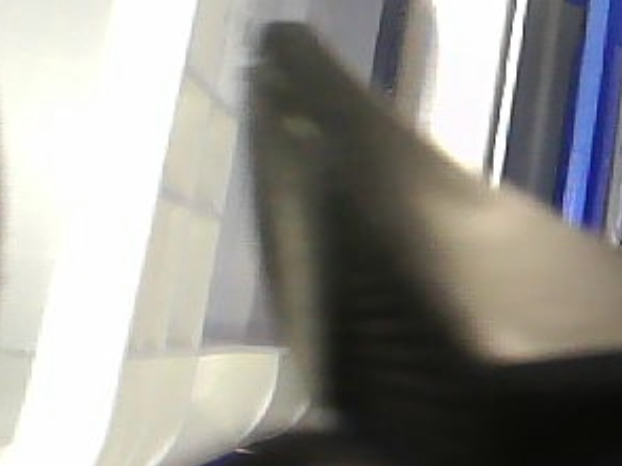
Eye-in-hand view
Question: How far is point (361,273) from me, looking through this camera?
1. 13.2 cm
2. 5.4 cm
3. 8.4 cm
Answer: 3

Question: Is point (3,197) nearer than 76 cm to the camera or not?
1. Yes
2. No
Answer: 1

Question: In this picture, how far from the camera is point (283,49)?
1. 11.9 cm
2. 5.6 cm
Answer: 1

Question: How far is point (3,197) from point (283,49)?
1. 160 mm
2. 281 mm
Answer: 2

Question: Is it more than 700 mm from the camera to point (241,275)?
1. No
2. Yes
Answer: 1

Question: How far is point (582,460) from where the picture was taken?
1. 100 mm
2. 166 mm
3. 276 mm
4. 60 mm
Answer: 4

